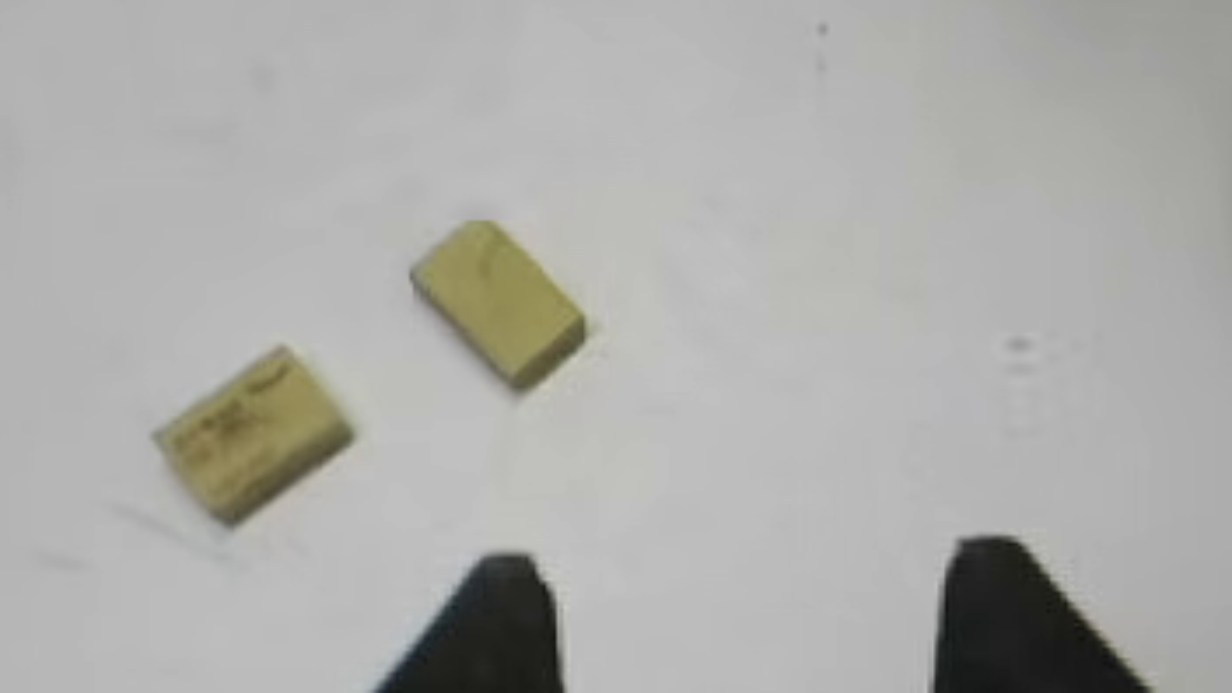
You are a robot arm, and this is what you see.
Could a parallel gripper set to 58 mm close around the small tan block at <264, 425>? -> Yes
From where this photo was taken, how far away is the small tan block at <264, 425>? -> 33.9 cm
